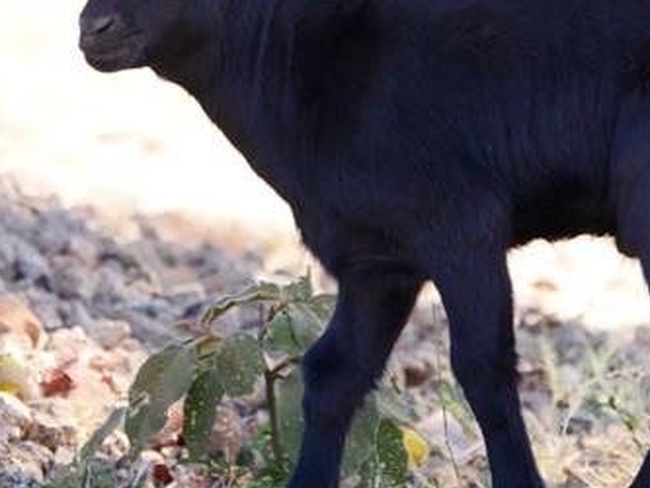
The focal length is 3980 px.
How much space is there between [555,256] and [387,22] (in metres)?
6.55

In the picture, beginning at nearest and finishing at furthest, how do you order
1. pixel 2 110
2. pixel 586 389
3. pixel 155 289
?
1. pixel 586 389
2. pixel 155 289
3. pixel 2 110

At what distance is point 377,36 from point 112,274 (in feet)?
14.1

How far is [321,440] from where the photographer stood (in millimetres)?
10240

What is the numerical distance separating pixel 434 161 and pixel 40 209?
5.69 m

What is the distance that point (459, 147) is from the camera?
9601 mm

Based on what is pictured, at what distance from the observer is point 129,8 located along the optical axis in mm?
9698

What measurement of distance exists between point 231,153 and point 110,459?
7.81 m

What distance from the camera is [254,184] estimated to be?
17825 millimetres

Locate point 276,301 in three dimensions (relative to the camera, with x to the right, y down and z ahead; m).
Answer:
(-0.13, 0.15, 10.67)

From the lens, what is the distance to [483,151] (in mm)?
9609

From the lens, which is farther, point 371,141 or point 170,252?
point 170,252

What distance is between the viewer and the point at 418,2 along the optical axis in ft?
32.9

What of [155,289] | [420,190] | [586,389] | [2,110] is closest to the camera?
[420,190]

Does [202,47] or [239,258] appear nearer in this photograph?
[202,47]

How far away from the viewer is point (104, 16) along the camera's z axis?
960 cm

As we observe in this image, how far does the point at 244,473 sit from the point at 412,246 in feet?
5.38

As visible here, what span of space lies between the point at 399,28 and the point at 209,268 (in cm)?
519

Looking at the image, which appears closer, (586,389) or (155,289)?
(586,389)

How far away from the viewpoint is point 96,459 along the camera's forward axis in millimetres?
10872

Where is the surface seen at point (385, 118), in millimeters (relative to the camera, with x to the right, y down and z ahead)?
(147, -307, 9692)

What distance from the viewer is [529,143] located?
961cm

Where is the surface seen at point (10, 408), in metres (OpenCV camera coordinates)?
(-0.88, 0.46, 11.11)
